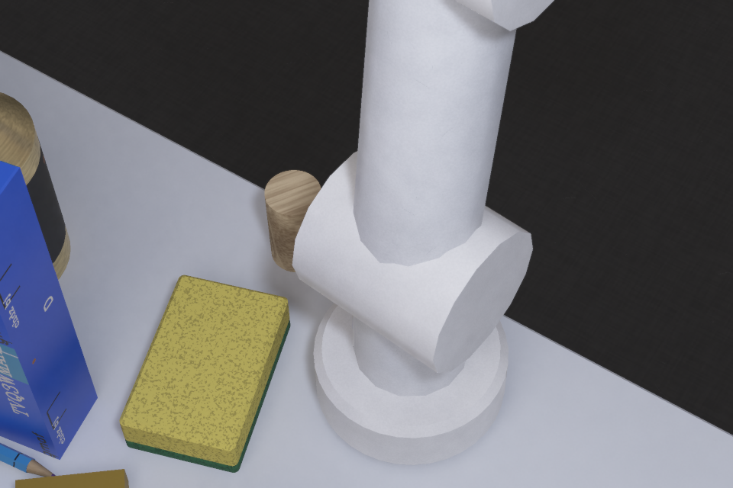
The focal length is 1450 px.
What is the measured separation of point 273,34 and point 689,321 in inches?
26.30

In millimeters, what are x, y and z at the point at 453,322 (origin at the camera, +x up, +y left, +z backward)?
(-32, -36, -589)

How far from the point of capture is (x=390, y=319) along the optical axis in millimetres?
597

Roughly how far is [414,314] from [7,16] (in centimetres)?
148.9

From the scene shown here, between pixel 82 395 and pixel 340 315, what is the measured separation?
0.129 metres

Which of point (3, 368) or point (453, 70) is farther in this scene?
point (3, 368)

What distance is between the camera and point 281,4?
1.953 m

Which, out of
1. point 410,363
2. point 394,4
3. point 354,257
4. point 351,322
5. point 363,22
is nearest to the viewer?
point 394,4

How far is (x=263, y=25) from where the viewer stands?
6.336 feet

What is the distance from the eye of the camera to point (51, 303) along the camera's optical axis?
626 mm

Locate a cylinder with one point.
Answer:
[288, 211]

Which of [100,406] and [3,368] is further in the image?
[100,406]

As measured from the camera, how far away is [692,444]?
27.18 inches

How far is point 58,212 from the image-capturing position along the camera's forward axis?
73.3 centimetres

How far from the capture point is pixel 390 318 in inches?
23.50

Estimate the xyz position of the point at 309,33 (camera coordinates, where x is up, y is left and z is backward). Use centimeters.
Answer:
(27.8, 7.5, -192.1)

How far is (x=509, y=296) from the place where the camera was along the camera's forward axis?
0.633 meters

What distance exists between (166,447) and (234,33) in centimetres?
130.1
